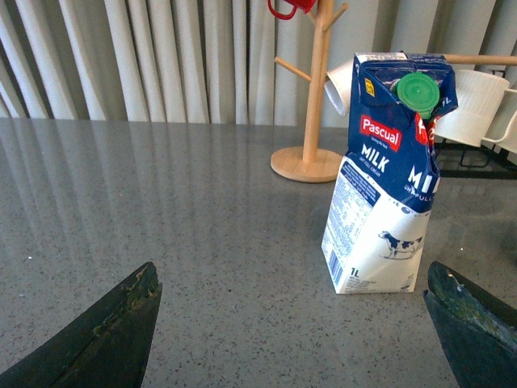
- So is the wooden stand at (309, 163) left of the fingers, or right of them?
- right
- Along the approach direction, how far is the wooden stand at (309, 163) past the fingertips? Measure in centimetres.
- 41.3 centimetres
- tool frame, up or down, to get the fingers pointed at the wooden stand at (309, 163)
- down
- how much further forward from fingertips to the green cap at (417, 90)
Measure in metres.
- 0.153 metres
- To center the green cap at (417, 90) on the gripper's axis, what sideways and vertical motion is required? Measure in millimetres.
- right by 102 millimetres, then up by 23 millimetres
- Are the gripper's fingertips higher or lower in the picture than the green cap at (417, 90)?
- lower
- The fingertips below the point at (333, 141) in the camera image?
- yes
